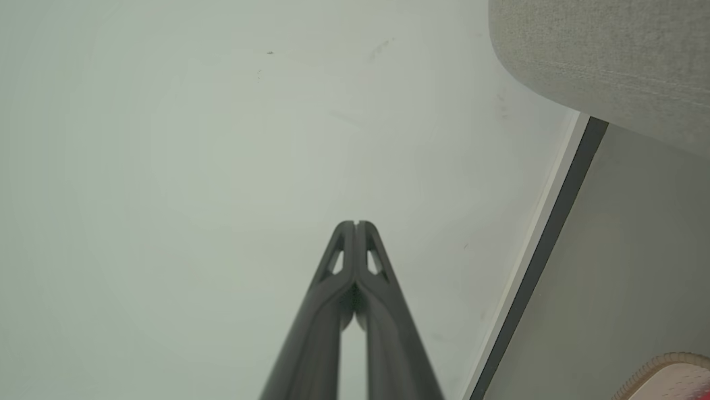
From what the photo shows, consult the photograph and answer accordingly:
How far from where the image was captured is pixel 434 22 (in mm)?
490

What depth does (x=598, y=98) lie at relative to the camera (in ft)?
0.775

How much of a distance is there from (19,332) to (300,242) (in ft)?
2.337

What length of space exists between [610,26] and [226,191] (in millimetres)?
569

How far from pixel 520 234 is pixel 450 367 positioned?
1.416ft

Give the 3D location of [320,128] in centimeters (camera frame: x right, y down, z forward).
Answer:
(-5.8, -11.9, 55.3)

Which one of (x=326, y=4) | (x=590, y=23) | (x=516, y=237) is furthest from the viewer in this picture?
(x=516, y=237)

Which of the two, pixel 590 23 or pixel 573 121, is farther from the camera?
pixel 573 121

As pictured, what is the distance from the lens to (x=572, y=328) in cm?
61.9

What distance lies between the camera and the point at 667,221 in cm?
45.8

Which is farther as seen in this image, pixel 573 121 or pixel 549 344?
pixel 549 344

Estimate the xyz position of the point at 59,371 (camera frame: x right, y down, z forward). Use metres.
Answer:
(-0.753, 0.434, 0.779)

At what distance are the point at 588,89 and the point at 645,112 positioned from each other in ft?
0.170

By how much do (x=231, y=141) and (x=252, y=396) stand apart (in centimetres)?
70.0

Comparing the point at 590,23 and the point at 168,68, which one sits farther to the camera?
the point at 168,68

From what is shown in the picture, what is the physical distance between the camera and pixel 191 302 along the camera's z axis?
705mm

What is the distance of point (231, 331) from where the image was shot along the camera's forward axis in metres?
0.750

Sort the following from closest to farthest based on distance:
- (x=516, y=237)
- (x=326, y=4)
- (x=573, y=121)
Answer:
(x=326, y=4) < (x=573, y=121) < (x=516, y=237)

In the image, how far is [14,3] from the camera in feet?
1.446

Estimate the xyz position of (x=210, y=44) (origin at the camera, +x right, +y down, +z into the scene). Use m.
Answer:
(-0.216, -0.231, 0.489)

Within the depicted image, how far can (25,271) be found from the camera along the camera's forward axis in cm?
64.1

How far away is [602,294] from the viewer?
0.559m

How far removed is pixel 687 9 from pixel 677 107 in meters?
0.052
